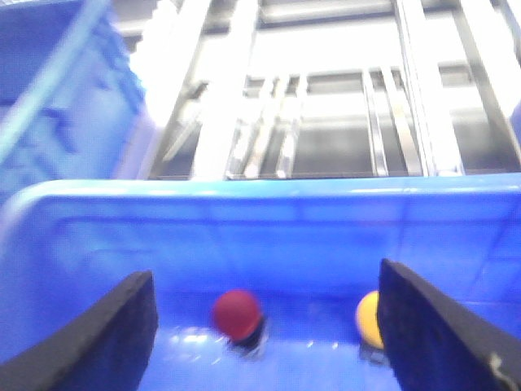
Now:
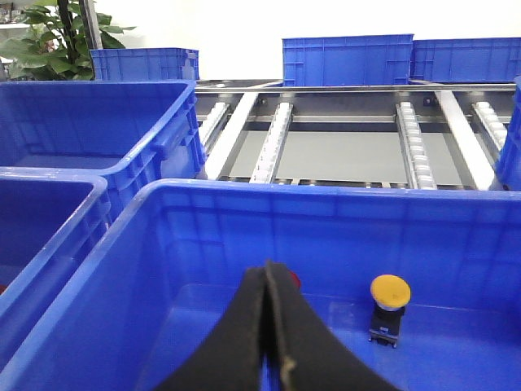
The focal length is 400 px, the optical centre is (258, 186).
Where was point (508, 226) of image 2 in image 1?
out of view
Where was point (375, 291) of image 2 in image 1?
[363, 319]
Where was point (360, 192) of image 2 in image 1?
[331, 193]
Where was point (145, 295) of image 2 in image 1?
hidden
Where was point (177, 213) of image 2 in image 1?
[80, 224]
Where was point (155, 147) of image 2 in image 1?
[53, 112]
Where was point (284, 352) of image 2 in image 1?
on the gripper
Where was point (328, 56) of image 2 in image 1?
out of view
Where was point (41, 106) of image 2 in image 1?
out of view
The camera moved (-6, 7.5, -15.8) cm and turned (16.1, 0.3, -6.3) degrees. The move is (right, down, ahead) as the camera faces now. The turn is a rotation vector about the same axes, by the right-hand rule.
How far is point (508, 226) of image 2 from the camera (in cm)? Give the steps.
Match in image 1: out of view, so can't triangulate
Depth ≈ 39.8 cm
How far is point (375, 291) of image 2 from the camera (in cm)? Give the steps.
Match in image 1: (363, 319)
Lens distortion: small
With the camera's turn undone = (363, 319) rotated by (-16.1, -0.3, 6.3) degrees = (353, 474)
Parallax in y = 474 − 291 = 183 px
Pixels from centre = 474 − 186 = 288 px
Depth = (focal length × move down − pixels from centre × move ahead) / parallax = (400 × 7.5 − 288 × (-15.8)) / 183 = (3000 − (-4550.4)) / 183 = 7550.4 / 183 = 41.3 cm
